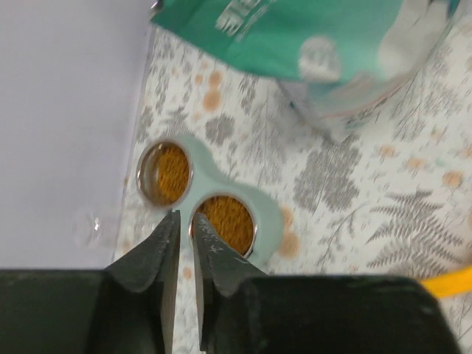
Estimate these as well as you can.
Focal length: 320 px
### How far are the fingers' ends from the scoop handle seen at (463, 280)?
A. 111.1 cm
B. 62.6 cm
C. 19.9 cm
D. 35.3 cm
D

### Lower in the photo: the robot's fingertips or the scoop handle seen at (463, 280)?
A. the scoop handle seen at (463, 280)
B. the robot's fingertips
A

